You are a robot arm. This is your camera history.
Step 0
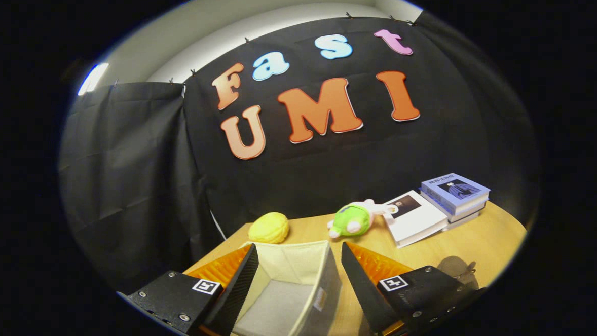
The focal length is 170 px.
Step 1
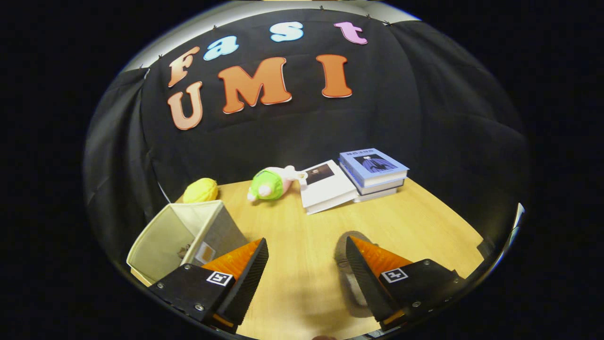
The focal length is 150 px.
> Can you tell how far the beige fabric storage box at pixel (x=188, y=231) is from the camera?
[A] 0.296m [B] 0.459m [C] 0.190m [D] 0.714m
[A]
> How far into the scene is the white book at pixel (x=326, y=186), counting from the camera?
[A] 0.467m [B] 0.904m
[A]
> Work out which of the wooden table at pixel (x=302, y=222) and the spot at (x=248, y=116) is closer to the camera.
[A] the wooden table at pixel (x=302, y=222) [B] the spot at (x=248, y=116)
[A]
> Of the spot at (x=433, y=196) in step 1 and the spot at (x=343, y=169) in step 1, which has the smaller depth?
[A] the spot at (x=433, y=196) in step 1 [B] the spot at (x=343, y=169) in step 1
[A]
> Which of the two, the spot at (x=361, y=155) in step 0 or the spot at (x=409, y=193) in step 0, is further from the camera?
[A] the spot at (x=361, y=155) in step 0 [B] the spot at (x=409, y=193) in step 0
[A]
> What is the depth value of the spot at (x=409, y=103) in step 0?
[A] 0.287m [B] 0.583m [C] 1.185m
[B]
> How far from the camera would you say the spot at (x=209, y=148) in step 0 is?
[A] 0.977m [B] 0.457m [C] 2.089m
[A]
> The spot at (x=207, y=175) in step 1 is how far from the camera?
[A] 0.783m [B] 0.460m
[A]
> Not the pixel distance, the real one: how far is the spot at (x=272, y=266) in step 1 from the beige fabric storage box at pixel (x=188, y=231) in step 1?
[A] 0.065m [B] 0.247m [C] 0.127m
[B]
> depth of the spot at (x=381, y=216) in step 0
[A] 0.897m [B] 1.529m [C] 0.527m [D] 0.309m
[C]
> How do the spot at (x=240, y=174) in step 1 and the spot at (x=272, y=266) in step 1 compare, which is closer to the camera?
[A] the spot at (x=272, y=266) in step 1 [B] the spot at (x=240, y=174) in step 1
[A]
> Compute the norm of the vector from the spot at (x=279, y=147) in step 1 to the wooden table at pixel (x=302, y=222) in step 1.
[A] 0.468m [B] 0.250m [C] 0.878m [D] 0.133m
[A]
